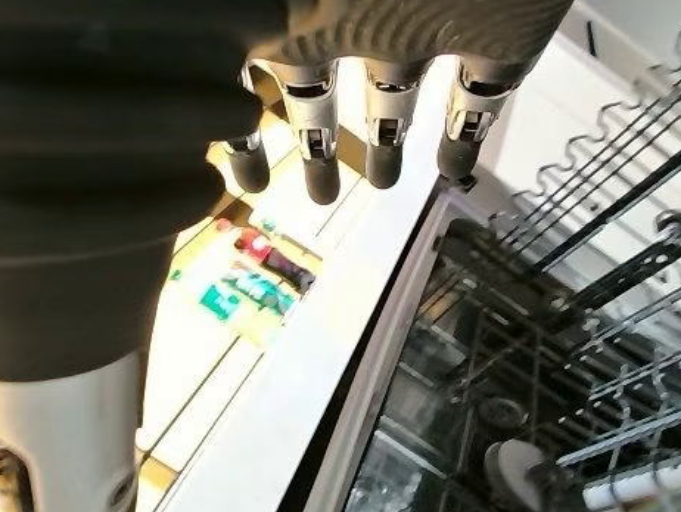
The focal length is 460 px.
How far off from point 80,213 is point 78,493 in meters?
0.048

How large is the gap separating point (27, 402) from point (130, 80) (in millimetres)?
46

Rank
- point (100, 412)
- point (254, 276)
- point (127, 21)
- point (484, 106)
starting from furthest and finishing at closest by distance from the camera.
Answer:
point (254, 276) > point (484, 106) > point (100, 412) > point (127, 21)

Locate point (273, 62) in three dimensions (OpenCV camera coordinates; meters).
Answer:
(-0.014, -0.040, 0.100)

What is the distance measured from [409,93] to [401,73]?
2.2 cm

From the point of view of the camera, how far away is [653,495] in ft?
0.902

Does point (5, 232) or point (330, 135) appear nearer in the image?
point (5, 232)

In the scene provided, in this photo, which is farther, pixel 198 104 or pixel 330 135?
pixel 330 135

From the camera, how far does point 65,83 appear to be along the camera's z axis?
0.045 m

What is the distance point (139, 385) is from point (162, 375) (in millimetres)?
706

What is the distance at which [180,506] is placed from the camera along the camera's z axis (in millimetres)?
175

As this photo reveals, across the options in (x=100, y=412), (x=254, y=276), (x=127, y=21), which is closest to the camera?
(x=127, y=21)

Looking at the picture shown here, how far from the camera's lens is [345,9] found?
0.248 ft

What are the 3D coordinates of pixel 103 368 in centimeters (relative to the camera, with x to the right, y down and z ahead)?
(-3.4, 1.6, 6.5)

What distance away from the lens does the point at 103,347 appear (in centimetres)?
6.4

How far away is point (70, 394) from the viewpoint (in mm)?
64

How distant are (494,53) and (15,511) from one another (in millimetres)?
113

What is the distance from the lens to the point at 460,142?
0.152 m

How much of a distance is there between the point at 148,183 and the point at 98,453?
44 mm

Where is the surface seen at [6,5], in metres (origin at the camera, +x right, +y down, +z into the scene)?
(-0.028, -0.021, 0.041)

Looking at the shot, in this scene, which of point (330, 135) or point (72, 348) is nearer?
point (72, 348)

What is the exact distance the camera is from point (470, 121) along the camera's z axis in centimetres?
14.1

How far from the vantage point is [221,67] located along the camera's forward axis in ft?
0.191
